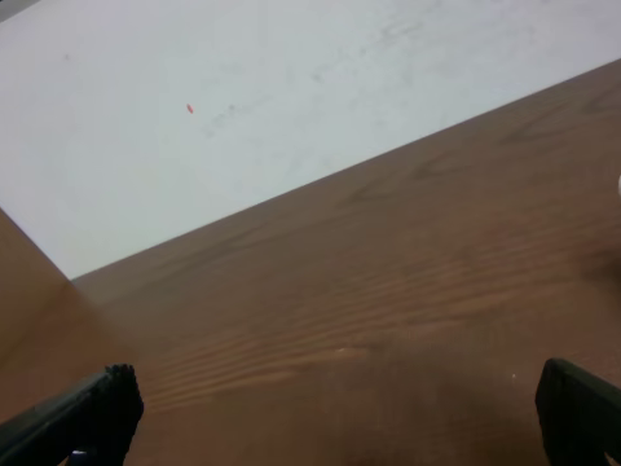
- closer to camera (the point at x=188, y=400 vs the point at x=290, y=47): the point at x=188, y=400
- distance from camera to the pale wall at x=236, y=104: 59.2 cm
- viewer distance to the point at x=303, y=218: 55.7 cm
